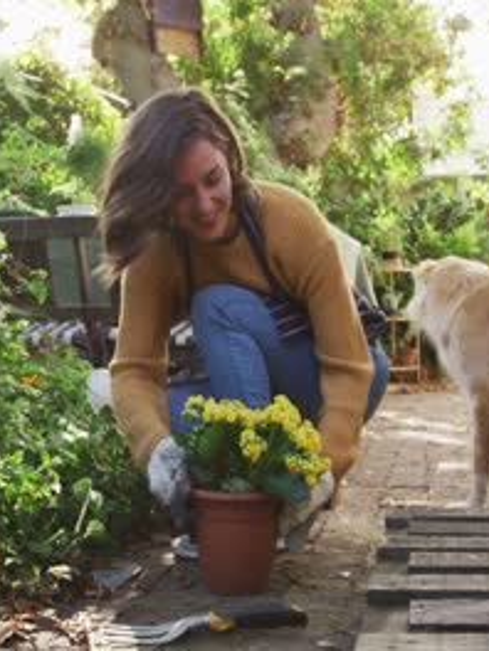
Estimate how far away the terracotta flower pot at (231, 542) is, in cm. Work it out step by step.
Opposite edges: (235, 492), (235, 595)
Real size ≈ 26.8 cm
Apparent size = 595 - 492 = 103 px
Focal length ≈ 1220 px
Depth = focal length × real size / apparent size = 1220 × 26.8 / 103 = 317.4 cm
